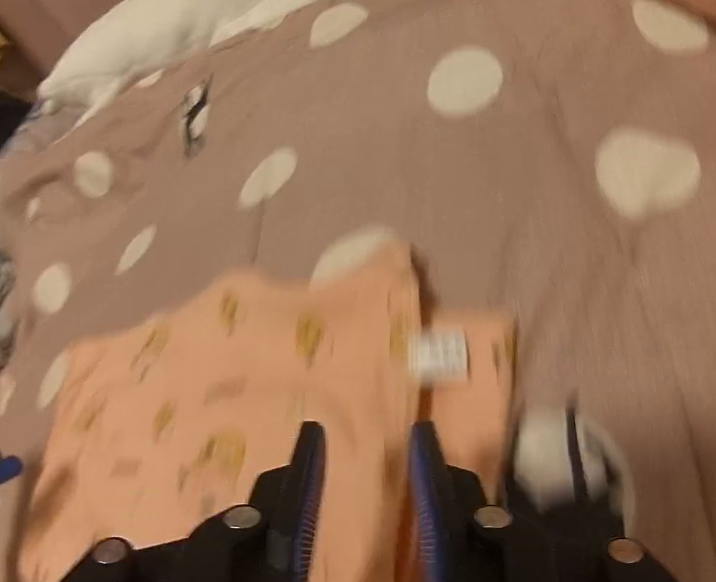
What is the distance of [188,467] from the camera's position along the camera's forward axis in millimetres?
240

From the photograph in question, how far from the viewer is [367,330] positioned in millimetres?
234

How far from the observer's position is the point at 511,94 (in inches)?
11.94

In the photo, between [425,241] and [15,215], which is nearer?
[425,241]

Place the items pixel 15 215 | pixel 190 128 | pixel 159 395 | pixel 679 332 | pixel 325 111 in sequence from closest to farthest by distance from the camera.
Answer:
pixel 679 332, pixel 159 395, pixel 325 111, pixel 190 128, pixel 15 215

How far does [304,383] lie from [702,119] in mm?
299

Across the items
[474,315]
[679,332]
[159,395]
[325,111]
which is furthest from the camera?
[325,111]

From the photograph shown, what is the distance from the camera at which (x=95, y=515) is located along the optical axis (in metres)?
0.254

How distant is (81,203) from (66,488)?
0.423 m

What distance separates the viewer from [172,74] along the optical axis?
0.522 meters

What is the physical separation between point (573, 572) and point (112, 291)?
50.8 cm

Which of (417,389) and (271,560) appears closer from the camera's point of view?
(271,560)

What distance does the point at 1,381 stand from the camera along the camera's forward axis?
0.503 m

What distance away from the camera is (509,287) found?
0.685ft

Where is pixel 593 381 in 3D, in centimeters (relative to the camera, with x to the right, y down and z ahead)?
(9.8, 3.6, 16.3)

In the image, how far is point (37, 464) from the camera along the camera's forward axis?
339 mm

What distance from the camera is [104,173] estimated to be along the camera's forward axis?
21.09 inches

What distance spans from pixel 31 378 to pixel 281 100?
1.526 feet

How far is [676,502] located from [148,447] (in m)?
0.305

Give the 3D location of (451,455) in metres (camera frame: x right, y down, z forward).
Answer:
(0.039, 0.067, 0.170)

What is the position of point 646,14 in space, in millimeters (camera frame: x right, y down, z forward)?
(231, -233, 253)

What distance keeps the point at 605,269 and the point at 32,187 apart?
769mm
